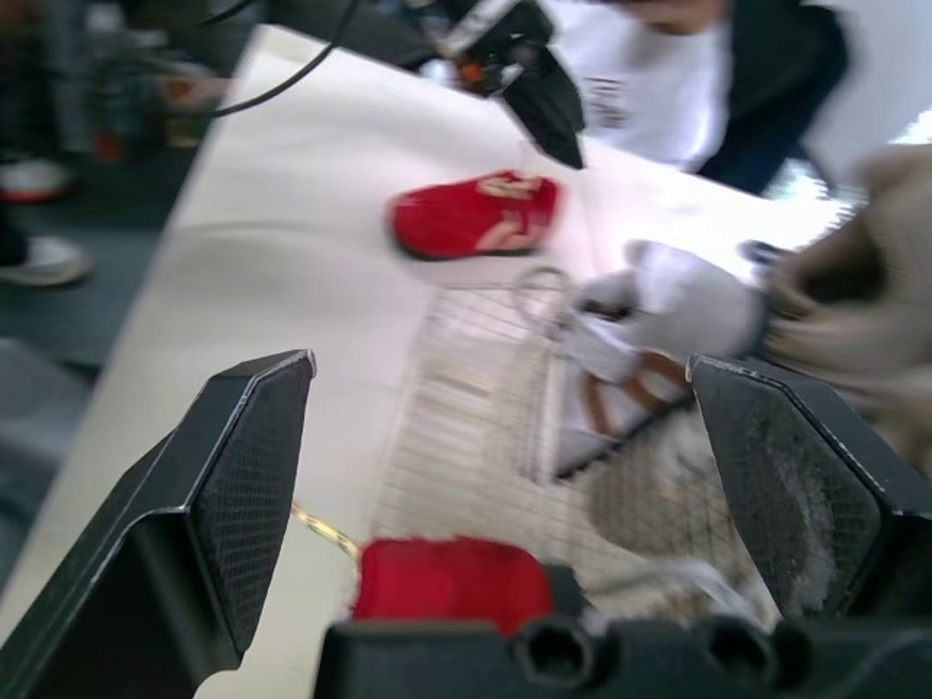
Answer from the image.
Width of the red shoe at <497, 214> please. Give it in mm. 59 mm
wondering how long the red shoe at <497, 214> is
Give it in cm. 13.9 cm
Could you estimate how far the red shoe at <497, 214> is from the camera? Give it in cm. 45.5 cm
